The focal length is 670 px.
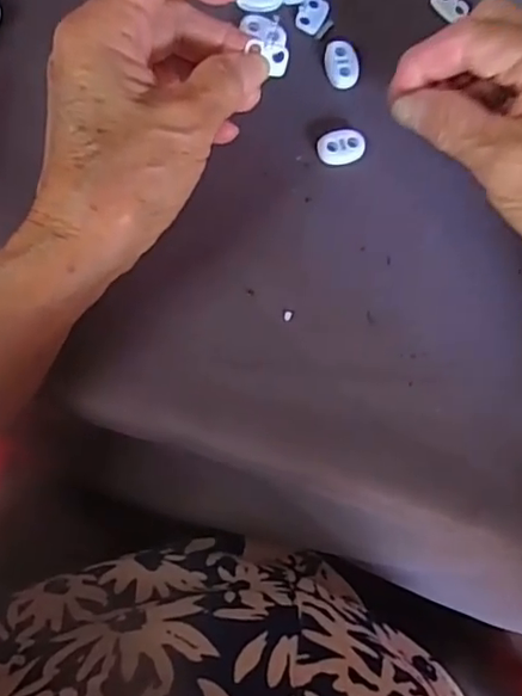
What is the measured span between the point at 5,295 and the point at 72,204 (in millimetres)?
40

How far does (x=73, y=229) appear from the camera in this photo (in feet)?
0.78

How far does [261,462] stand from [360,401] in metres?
0.05

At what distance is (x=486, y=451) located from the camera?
316 mm

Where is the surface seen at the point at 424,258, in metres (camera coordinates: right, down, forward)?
(0.077, -0.042, 0.323)

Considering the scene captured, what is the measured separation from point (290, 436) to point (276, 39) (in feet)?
0.61

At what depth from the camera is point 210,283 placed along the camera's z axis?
0.30 m

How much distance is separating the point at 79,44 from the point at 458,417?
0.22 meters

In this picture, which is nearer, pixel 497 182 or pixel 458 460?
pixel 497 182

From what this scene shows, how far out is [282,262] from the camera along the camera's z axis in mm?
312

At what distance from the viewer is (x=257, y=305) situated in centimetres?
30.6

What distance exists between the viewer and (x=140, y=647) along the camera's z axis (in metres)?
0.28

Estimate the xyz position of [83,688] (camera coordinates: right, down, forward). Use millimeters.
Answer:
(-72, 137, 265)

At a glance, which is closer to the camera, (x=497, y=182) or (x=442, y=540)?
(x=497, y=182)

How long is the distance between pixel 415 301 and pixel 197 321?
0.335 feet

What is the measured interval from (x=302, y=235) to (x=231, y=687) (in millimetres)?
197

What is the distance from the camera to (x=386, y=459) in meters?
0.31

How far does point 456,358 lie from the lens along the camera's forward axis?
315 millimetres

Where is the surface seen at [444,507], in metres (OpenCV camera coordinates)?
(0.085, 0.074, 0.313)

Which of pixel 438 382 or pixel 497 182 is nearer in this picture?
pixel 497 182

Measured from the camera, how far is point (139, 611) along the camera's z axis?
300mm
